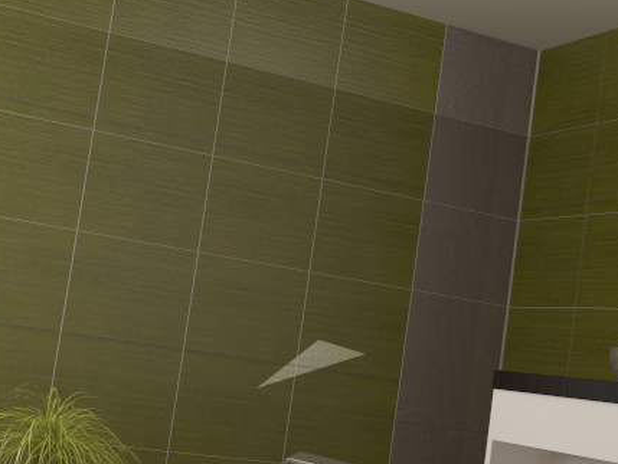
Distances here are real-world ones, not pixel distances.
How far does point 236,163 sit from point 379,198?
0.70 meters

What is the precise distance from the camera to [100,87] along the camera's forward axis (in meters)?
5.26

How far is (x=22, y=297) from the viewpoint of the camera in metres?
5.09

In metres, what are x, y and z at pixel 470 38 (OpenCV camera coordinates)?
(0.76, -0.91, 6.01)

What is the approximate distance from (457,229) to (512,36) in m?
0.95

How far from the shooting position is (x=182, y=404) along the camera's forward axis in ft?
17.5

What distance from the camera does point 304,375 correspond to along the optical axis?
5.58 m

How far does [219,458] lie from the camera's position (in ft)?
17.7

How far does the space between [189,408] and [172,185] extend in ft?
3.07

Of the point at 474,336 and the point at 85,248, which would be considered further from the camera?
the point at 474,336

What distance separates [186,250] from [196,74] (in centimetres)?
75

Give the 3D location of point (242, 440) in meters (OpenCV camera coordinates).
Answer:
(-0.28, 0.89, 5.45)

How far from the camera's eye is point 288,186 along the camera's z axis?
18.3ft

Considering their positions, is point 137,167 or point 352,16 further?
point 352,16

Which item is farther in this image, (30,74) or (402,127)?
(402,127)

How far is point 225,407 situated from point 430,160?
1.48 metres

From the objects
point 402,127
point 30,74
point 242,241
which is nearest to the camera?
point 30,74

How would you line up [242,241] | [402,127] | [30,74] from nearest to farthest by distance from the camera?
[30,74] → [242,241] → [402,127]

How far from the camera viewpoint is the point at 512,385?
3.52 meters

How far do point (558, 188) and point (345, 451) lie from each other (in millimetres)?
1545

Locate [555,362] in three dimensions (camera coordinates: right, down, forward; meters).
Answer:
(1.09, 0.58, 5.62)

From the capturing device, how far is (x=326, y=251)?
5.65 m

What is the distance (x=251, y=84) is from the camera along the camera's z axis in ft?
18.2
